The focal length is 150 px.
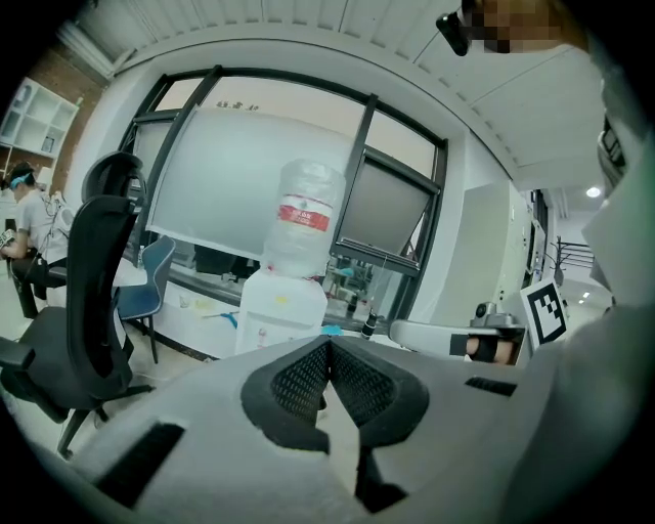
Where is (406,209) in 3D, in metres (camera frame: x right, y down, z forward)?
(0.750, -0.477, 1.321)

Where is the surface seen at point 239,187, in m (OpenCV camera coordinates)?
(-0.683, -0.569, 1.060)

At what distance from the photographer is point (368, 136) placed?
113.0cm

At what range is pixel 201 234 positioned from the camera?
41.69 inches

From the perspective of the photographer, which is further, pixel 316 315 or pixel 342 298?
pixel 342 298

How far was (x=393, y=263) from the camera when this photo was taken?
4.129 feet

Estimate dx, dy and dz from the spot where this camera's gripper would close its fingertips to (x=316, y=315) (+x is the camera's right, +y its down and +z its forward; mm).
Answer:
(-44, 146, 423)

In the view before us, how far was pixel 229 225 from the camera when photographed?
108.7 cm

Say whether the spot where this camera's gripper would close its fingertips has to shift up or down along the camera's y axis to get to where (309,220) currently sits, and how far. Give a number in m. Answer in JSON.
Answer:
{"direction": "up", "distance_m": 0.189}

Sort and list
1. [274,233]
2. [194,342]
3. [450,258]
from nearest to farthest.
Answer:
1. [274,233]
2. [194,342]
3. [450,258]

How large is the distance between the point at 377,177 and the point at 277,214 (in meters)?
1.084

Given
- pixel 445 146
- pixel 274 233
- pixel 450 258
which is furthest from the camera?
pixel 445 146

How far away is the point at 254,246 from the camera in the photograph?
3.723ft

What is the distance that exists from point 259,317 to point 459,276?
50.56 inches

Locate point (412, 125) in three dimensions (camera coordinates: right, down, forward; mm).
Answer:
(891, -1398, 1175)

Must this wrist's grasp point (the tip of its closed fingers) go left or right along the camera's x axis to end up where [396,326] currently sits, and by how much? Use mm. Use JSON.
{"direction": "right", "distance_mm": 60}

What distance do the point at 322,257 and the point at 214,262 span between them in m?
1.386

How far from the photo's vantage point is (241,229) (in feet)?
3.621

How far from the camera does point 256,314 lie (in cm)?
49.7

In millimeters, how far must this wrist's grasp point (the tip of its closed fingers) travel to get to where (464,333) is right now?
106

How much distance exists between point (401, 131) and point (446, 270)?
1.384 m

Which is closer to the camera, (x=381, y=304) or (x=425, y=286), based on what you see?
(x=425, y=286)

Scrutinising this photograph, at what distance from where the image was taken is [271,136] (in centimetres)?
104.5

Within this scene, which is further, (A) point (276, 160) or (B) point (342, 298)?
(B) point (342, 298)

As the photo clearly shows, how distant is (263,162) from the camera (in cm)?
106.3

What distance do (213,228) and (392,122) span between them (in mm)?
1912

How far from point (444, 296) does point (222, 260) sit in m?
2.032
